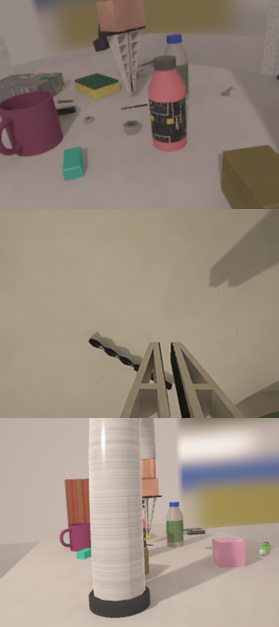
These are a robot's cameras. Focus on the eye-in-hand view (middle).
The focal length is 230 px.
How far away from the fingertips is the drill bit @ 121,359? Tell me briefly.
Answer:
Measured at the fingertips, my distance to the drill bit @ 121,359 is 0.037 meters.
